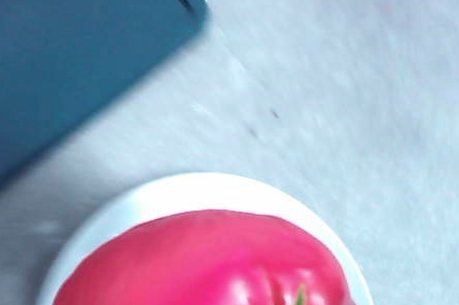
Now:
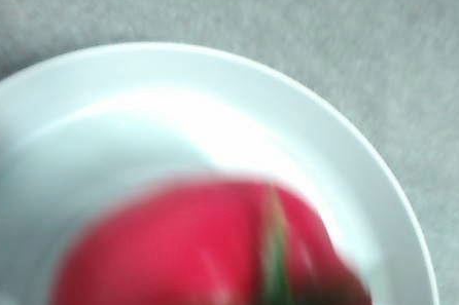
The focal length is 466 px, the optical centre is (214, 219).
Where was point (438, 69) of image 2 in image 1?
[381, 184]
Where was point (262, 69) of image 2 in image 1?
[264, 186]
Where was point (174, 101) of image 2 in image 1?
[214, 204]
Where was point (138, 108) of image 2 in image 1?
[194, 208]
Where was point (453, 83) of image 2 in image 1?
[391, 193]
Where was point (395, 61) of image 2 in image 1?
[351, 179]
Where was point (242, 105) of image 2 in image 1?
[253, 206]
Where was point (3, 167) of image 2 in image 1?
hidden
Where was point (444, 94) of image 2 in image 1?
[385, 200]
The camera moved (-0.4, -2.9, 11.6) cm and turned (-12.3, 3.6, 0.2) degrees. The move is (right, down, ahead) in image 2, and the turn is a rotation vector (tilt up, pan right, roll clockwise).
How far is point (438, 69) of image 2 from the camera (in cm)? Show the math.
In image 1: (381, 184)
Lens distortion: small
Corrected for the turn = (381, 184) rotated by (12.3, -3.6, -0.2) degrees = (354, 81)
Parallax in x = 354 - 438 = -84 px
Pixels from centre = 354 - 214 = 140 px
Depth = (focal length × move right - pixels from centre × move ahead) / parallax = (466 × (-0.4) - 140 × 11.6) / (-84) = (-186.4 - 1624) / (-84) = -1810.4 / (-84) = 21.6 cm
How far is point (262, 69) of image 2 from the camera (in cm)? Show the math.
In image 1: (264, 186)
Lens distortion: small
Corrected for the turn = (264, 186) rotated by (12.3, -3.6, -0.2) degrees = (236, 83)
Parallax in x = 236 - 262 = -26 px
Pixels from centre = 236 - 214 = 22 px
Depth = (focal length × move right - pixels from centre × move ahead) / parallax = (466 × (-0.4) - 22 × 11.6) / (-26) = (-186.4 - 255.2) / (-26) = -441.6 / (-26) = 17.0 cm
